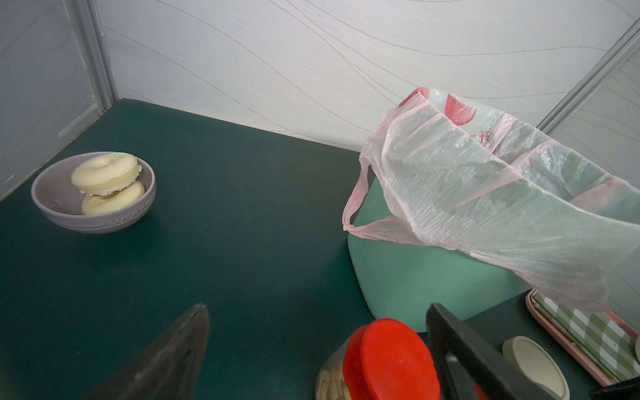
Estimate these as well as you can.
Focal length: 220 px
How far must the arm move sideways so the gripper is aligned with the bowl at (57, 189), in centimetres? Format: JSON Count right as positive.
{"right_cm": -30.6}

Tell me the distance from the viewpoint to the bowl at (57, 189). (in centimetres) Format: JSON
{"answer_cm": 26.4}

